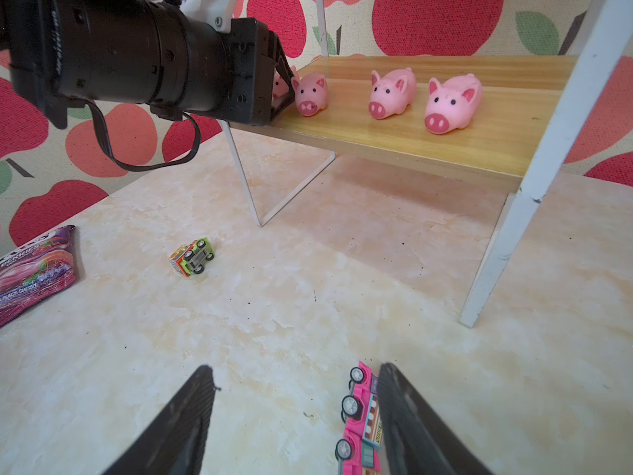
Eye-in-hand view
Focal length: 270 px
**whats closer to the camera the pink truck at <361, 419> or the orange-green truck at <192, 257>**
The pink truck

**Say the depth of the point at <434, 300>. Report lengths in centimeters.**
29.6 cm

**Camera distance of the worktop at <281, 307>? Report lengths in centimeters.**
30.9 cm

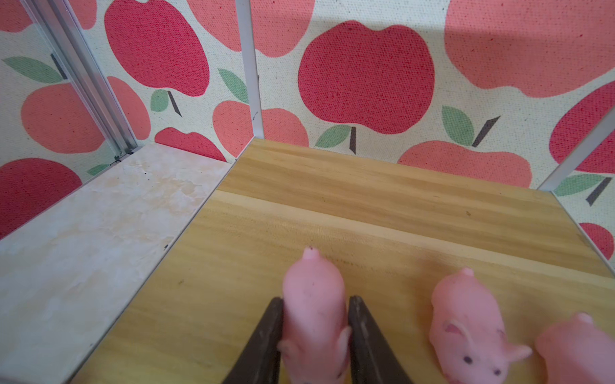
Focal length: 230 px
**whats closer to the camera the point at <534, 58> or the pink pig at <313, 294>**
The pink pig at <313, 294>

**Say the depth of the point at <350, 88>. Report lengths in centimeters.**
32.5 cm

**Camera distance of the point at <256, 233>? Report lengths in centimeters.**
16.5 cm

